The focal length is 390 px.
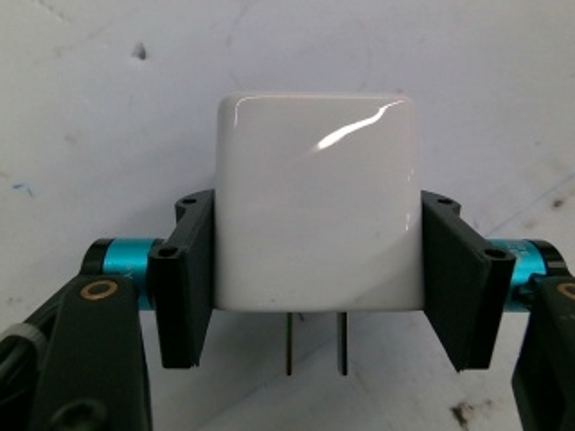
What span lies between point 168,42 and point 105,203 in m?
0.059

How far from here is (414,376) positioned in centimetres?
12.0

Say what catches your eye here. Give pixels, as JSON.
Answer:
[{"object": "glossy white plug adapter", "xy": [320, 202]}]

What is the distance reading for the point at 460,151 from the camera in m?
0.133

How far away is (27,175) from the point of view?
0.399ft

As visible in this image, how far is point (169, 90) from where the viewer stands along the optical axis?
130 mm

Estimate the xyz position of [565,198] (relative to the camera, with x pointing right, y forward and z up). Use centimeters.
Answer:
(9.3, 13.3, 0.6)

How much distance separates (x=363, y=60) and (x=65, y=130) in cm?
10.3

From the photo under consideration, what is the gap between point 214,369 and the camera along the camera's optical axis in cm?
11.6

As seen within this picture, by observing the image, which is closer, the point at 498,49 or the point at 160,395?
the point at 160,395

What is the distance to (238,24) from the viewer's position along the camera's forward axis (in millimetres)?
135

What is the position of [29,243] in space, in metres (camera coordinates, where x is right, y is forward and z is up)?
(-0.080, 0.118, -0.009)

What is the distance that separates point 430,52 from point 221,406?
0.136 metres

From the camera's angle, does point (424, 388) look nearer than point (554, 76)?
Yes

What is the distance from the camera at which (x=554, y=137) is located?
0.446 feet

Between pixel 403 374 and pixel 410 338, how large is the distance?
0.011m

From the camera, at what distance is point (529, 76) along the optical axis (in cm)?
13.9
